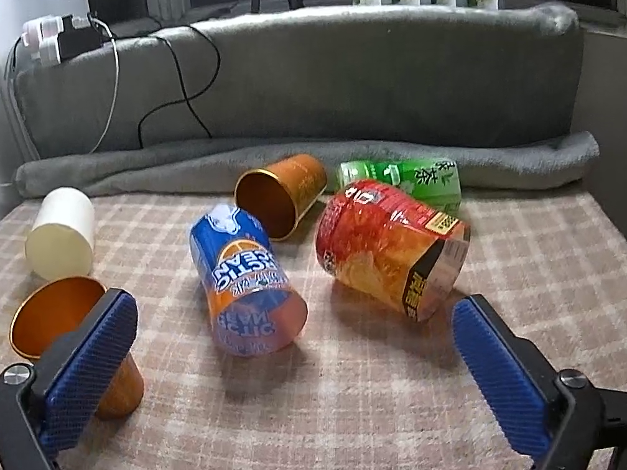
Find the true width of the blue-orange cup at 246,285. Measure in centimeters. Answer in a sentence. From the image, the width of the blue-orange cup at 246,285 is estimated at 5.6 centimeters.
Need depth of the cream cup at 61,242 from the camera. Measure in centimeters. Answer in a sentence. By my estimate, the cream cup at 61,242 is 32.0 centimeters from the camera.
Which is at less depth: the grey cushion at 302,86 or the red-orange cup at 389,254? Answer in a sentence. Of the grey cushion at 302,86 and the red-orange cup at 389,254, nearest the camera position is the red-orange cup.
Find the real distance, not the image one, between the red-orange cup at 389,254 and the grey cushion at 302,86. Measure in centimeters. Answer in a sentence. In the real scene, the red-orange cup at 389,254 and the grey cushion at 302,86 are separated by 26.2 centimeters, point to point.
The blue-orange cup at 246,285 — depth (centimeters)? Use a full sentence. The distance from the camera to the blue-orange cup at 246,285 comes out to 23.1 centimeters.
